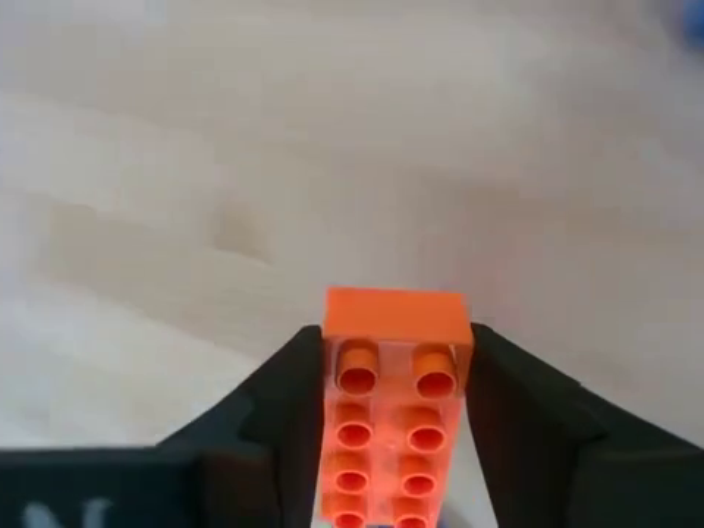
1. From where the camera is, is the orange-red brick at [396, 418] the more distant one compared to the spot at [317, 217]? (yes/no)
no
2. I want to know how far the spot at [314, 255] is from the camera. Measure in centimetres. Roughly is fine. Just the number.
17
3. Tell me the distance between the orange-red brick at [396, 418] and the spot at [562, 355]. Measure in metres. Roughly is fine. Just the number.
0.06
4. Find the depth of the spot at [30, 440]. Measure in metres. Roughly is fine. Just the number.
0.36
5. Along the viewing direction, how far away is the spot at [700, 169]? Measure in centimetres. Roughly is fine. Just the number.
11
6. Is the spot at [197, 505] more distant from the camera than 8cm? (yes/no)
no
